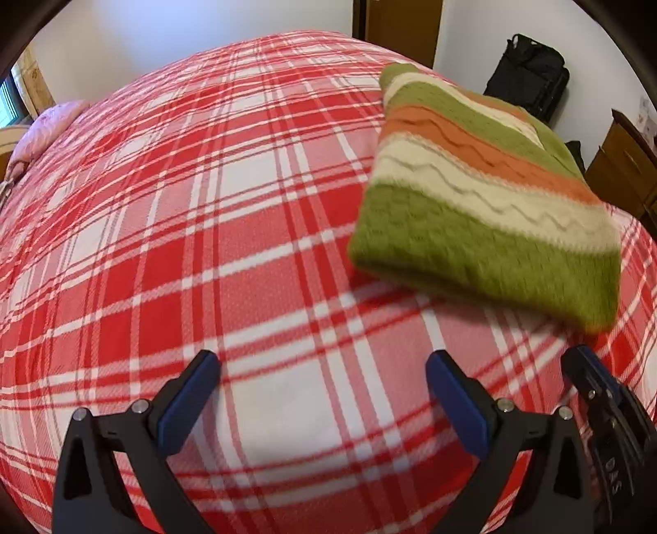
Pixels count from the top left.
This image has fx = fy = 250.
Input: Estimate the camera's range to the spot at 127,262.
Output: around 5.5 inches
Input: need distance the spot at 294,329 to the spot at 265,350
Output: around 0.7 inches
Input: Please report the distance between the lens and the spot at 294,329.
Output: around 4.7 inches
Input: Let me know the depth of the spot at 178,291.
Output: around 5.1 inches
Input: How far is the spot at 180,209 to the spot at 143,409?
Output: around 5.7 inches
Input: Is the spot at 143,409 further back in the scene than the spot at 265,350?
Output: no
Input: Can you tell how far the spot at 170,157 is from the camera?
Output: around 7.9 inches
